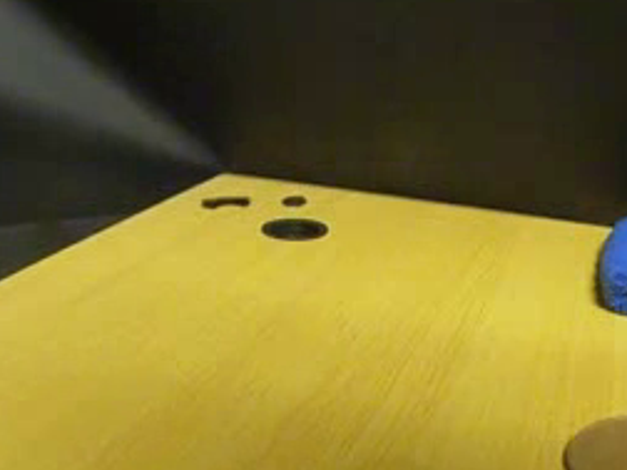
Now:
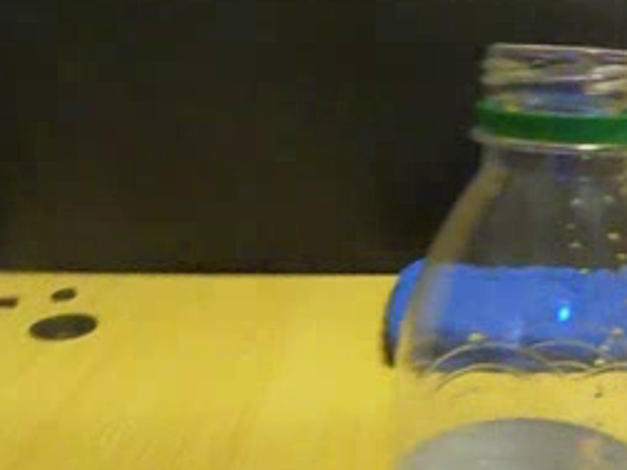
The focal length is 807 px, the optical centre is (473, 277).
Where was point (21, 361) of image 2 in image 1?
[251, 255]
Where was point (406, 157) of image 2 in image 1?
out of view
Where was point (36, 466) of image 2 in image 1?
[263, 351]
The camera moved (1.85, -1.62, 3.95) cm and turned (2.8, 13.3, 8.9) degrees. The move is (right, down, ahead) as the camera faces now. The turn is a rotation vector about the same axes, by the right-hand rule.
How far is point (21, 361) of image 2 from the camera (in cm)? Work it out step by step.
Same point in image 1: (251, 255)
Lens distortion: too large to triangulate
Depth ~ 46.8 cm
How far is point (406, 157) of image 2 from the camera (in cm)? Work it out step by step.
Same point in image 1: out of view, so can't triangulate
Depth ~ 59.0 cm
